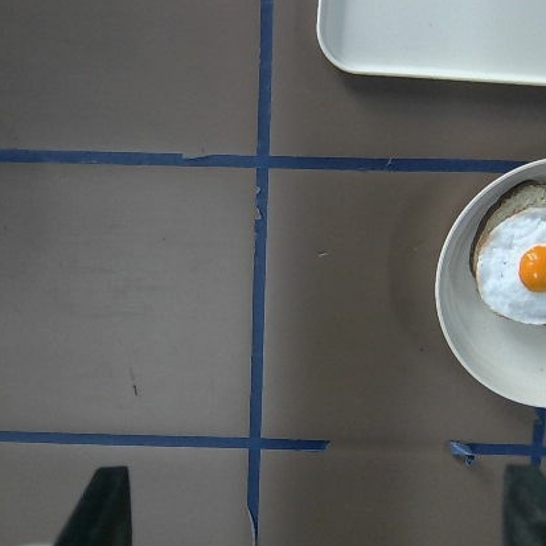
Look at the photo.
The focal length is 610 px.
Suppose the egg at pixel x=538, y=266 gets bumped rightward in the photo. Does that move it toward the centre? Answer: no
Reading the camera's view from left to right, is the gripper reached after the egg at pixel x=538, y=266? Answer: no
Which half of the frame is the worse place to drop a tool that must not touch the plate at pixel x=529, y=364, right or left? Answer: right
